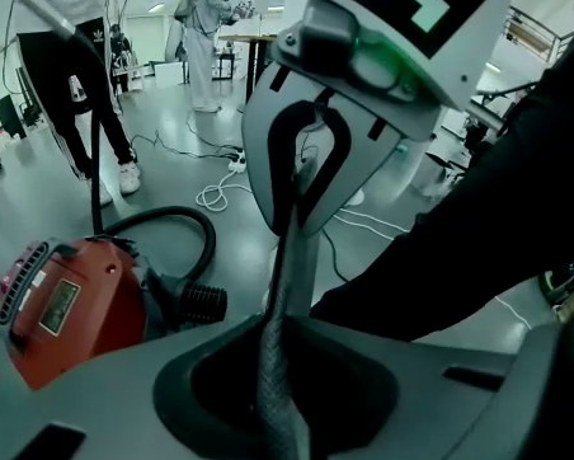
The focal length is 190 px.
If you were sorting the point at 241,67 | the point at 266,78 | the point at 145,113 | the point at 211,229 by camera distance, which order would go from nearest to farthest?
the point at 266,78
the point at 211,229
the point at 145,113
the point at 241,67

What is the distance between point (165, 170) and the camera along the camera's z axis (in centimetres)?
102.7

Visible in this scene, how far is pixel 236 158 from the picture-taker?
1196 millimetres

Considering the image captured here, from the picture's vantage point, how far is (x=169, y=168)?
104.8 centimetres

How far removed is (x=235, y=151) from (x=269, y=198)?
4.260 ft

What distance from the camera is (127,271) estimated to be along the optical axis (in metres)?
0.180

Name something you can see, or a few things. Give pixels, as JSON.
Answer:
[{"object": "vacuum cleaner", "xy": [71, 305]}]

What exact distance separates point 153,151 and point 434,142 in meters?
4.121

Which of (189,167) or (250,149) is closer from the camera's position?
(250,149)

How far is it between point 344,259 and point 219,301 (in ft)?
2.263

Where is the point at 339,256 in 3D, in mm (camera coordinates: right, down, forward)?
(231, 114, 831)

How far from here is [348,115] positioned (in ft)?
0.368

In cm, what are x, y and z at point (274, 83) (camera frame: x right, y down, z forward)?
(-0.6, -9.9, 11.0)

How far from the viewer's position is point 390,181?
4.546ft

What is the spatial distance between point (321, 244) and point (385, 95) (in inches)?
30.49

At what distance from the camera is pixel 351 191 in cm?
12.5

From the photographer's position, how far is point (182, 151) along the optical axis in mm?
1193
